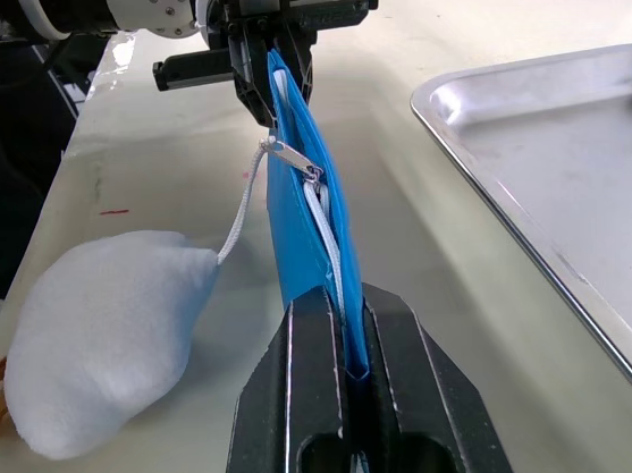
Width-wise, the small white plush charm comes in at 2.3 inches.
